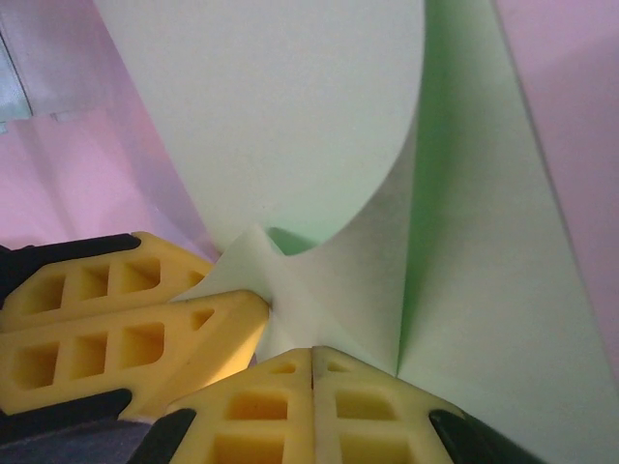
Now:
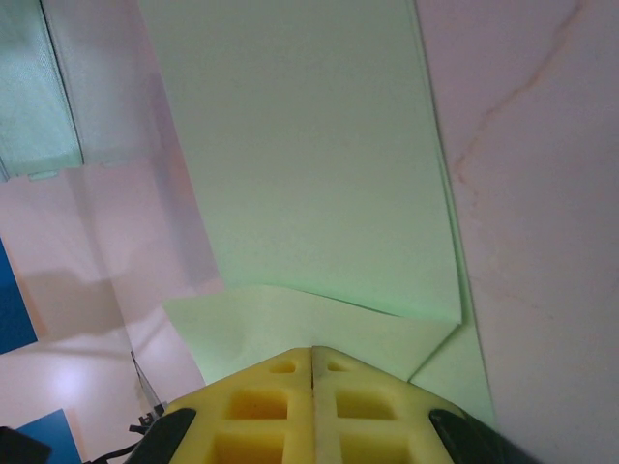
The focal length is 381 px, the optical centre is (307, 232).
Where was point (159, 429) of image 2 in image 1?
on the gripper
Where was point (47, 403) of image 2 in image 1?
hidden
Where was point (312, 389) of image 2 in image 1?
on the gripper
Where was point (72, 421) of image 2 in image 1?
hidden
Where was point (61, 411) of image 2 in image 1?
hidden
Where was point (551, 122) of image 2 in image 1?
out of view
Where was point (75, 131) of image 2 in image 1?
[18, 77]
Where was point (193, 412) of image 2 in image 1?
on the gripper
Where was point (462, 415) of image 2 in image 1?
on the gripper
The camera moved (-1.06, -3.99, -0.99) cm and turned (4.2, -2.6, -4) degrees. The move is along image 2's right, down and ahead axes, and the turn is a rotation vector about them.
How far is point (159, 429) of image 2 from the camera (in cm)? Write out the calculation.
Same point in image 1: it moves with the camera, so can't triangulate
Depth by eye: about 5.9 cm
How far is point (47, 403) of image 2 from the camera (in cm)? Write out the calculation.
Same point in image 1: hidden, so can't triangulate
Depth by eye: about 61.4 cm
